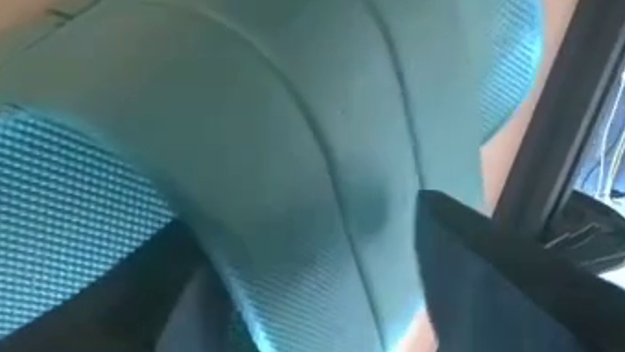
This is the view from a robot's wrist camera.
Locate a teal slide and estimate the distance from the camera (centimetres). -> <294, 142>, 9.8 cm
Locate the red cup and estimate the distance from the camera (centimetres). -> I don't see a red cup.
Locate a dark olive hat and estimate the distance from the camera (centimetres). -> I can't tell, because I don't see any dark olive hat.
How far are the spot at <601, 58> and the spot at <358, 82> from each other? Answer in a sentence. -> distance from the spot at <601, 58> to the spot at <358, 82> is roughly 19.4 cm
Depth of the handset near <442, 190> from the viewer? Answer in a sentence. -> The camera can't see the handset from here.
